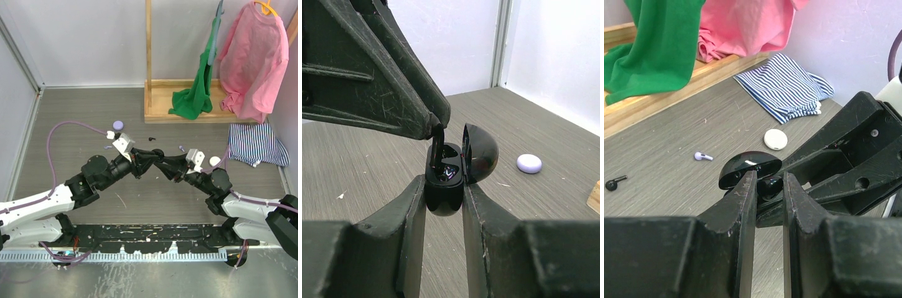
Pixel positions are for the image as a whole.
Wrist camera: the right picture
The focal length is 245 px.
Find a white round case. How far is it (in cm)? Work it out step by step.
Pixel: (776, 139)
Edge pixels: (763, 140), (787, 140)
Span in the image = 787 − 763 = 24 px
Real span ≈ 5.0 cm
Depth = focal length × real span / span in the image = 245 × 5.0 / 24 = 51.0 cm
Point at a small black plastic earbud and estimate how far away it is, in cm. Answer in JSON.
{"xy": [611, 185], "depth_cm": 36.3}
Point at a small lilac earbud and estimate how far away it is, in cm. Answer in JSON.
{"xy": [701, 156], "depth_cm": 43.6}
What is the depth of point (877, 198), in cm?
18.1
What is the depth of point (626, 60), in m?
0.488
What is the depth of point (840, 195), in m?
0.168
